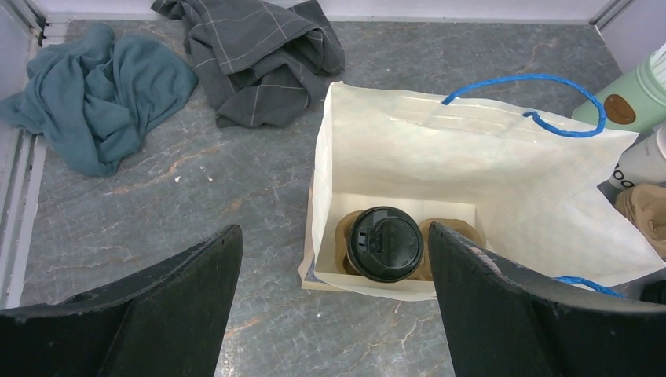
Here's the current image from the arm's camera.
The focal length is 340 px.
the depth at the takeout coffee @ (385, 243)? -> About 38.2 centimetres from the camera.
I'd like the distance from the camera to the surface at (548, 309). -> Approximately 6.4 centimetres.
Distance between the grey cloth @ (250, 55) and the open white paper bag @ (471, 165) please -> Just about 36.0 centimetres.
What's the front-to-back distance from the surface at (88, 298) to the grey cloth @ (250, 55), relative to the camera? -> About 44.3 centimetres further away.
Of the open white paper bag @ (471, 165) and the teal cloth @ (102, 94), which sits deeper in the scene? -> The teal cloth is farther.
